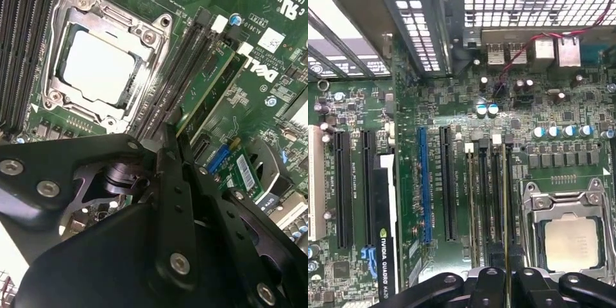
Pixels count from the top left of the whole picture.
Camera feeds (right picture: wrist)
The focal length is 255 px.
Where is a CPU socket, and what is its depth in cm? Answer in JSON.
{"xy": [573, 240], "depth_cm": 20.4}
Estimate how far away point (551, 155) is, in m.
0.211
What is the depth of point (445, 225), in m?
0.202
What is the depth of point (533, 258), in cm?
20.4
